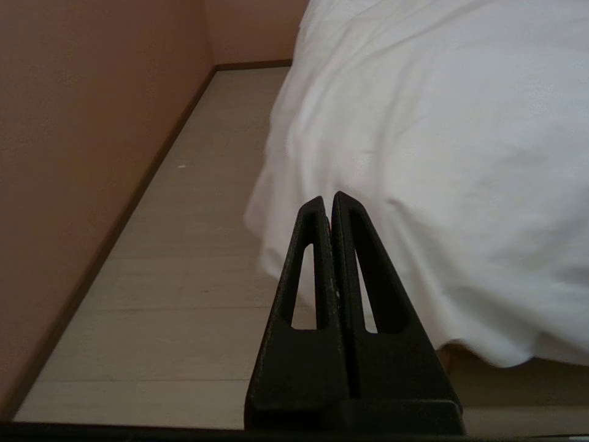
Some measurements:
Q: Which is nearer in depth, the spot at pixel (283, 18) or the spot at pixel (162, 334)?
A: The spot at pixel (162, 334)
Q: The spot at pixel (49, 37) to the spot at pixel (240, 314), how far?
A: 86.5 centimetres
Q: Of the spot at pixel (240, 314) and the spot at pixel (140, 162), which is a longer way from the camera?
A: The spot at pixel (140, 162)
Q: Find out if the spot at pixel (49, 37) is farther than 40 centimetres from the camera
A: Yes
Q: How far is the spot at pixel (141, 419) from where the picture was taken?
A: 80.5 centimetres
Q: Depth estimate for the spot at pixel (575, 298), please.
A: 37.2 centimetres
